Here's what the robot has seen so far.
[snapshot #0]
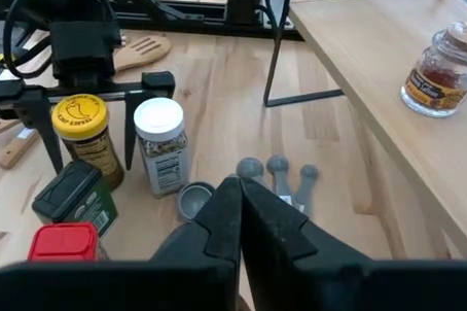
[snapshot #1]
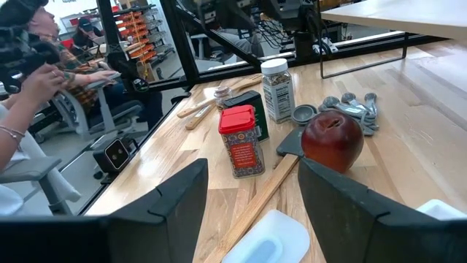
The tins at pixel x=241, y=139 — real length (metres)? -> around 0.099 metres
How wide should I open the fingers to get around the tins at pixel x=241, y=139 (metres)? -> 0.042 metres wide.
